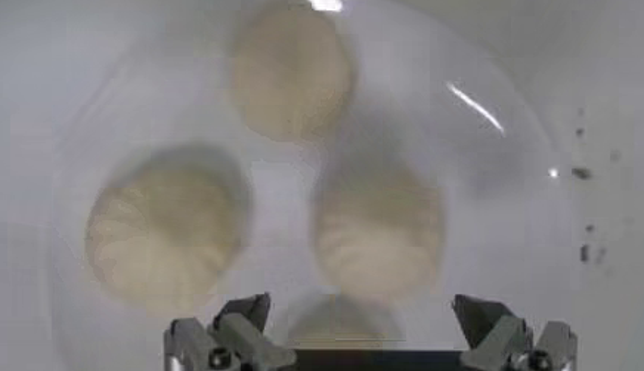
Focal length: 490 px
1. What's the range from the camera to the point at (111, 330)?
28.1 cm
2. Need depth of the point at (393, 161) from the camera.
30.8 cm
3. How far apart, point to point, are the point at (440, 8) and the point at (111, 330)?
29.0 cm
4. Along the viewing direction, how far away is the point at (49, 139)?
30.0 cm
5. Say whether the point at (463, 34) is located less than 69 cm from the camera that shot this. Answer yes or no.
Yes
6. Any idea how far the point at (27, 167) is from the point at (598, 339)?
37.3 cm
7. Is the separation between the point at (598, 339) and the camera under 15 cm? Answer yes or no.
No
